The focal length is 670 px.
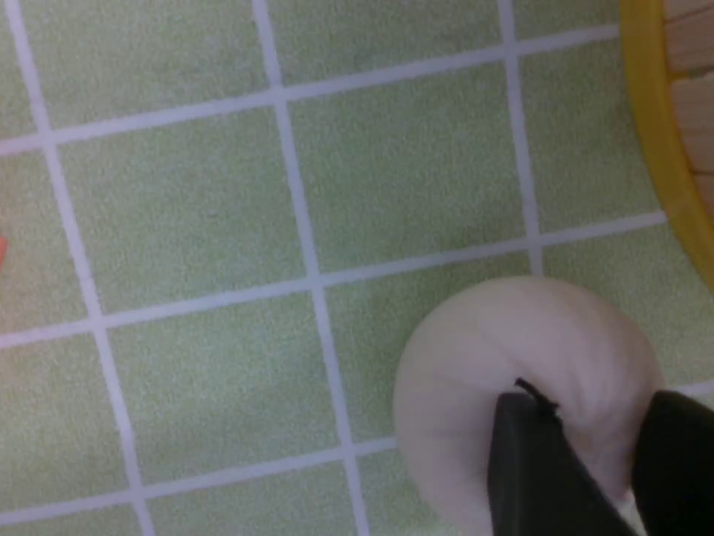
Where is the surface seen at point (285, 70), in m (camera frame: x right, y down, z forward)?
(-0.015, -0.040, 0.136)

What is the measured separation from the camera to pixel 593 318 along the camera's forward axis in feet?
0.394

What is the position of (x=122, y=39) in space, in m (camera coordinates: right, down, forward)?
(-0.047, -0.045, 0.133)

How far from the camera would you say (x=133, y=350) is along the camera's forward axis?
14.4cm

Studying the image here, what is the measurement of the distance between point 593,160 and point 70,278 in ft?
0.371

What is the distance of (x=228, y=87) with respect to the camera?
0.136 metres

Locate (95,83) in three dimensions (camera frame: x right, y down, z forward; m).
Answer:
(-0.053, -0.037, 0.134)

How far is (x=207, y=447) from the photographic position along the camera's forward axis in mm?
149

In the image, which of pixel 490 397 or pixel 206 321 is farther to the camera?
pixel 206 321

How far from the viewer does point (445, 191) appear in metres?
0.143

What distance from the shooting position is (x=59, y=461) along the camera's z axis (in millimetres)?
148

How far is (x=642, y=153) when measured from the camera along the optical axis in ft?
0.472

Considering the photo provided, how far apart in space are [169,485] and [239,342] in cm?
3.7

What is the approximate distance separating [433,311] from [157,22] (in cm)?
7.9

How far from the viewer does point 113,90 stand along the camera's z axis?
13.5 cm

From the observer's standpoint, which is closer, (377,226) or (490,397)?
(490,397)

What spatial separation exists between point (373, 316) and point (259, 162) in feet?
0.134

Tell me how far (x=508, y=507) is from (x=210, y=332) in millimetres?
78

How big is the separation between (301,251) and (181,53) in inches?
1.84

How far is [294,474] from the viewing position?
152mm
